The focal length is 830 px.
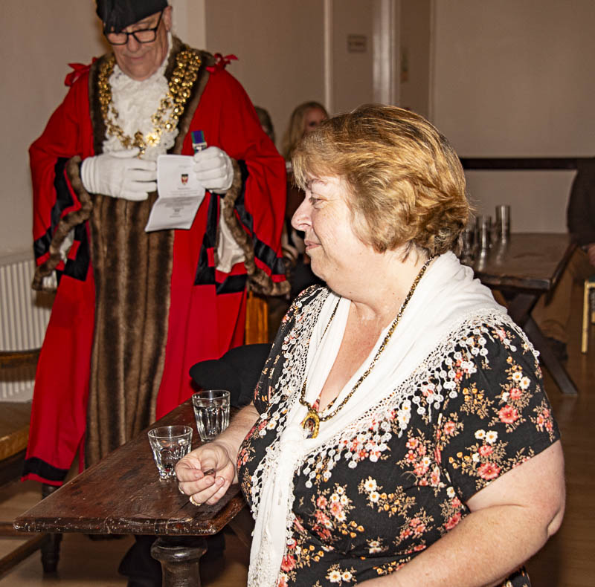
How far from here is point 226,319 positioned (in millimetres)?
2834

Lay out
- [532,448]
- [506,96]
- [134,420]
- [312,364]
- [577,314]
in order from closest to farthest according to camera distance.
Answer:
1. [532,448]
2. [312,364]
3. [134,420]
4. [577,314]
5. [506,96]

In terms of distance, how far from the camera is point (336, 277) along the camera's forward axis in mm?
1470

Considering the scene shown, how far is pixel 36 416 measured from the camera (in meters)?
2.78

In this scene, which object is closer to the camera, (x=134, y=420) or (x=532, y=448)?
(x=532, y=448)

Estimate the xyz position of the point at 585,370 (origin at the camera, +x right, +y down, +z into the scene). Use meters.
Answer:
(1.80, 0.48, 5.16)

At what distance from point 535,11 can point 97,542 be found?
7.64m

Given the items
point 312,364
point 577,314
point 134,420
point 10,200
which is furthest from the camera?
point 577,314

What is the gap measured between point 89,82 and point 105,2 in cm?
34

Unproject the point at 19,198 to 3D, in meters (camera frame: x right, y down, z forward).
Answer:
(-1.32, -0.45, 3.93)

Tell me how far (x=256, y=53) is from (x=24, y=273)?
7.16 ft

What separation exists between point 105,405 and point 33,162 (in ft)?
2.92

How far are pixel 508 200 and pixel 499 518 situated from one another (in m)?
8.20

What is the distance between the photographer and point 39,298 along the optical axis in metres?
3.92

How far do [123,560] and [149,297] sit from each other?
0.85 metres

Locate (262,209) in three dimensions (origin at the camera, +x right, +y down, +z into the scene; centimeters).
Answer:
(-12, -29, 287)

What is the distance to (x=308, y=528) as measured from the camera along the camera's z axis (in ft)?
4.56

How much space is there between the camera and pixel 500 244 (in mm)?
5195

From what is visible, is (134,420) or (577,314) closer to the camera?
(134,420)

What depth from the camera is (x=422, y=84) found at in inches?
348

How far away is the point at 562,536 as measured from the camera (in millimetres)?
2957

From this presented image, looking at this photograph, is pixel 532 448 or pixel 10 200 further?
pixel 10 200

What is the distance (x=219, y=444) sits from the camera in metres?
1.60
